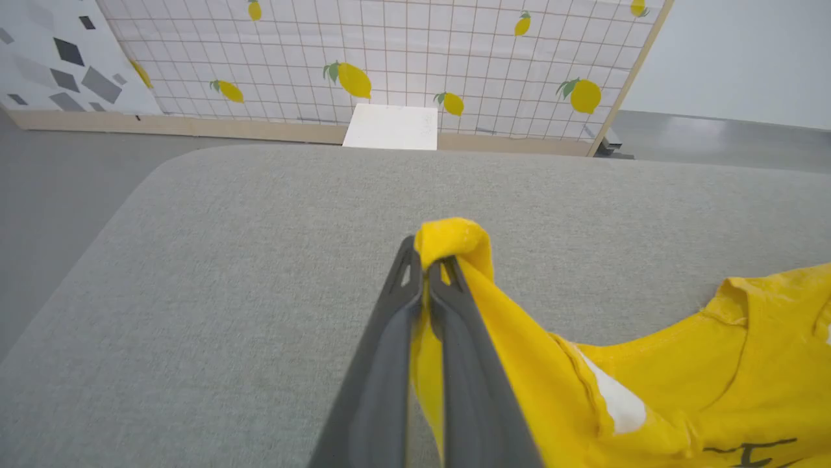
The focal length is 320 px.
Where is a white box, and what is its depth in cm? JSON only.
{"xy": [392, 127], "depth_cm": 78.2}
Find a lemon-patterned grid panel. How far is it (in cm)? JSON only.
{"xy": [389, 58], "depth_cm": 74.9}
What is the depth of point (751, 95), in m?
0.927
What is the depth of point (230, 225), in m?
0.291
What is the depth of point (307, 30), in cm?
70.9
